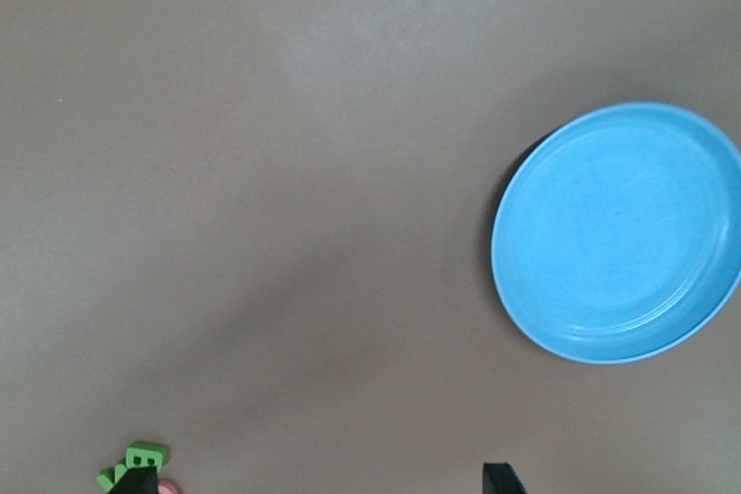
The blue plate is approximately 19.8 centimetres in width.
